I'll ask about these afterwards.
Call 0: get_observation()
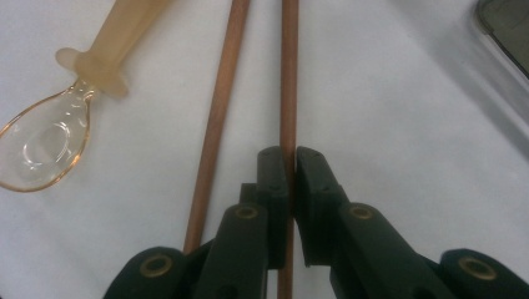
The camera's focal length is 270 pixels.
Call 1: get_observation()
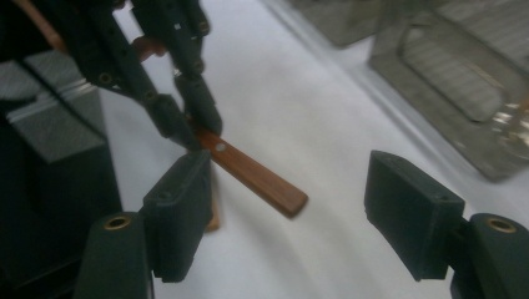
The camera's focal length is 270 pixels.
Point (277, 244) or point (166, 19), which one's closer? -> Point (166, 19).
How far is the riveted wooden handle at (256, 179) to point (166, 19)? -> 10.0 cm.
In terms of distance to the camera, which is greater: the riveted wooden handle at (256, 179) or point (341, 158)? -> Point (341, 158).
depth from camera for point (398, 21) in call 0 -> 12.5 cm.
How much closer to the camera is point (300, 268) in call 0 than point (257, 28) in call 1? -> 17.9 cm.
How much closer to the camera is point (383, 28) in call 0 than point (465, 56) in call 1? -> 4.3 cm.
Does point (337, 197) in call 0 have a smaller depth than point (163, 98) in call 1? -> Yes.
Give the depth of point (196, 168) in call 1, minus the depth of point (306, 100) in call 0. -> -3.9 cm.
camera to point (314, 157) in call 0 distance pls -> 9.3 cm.
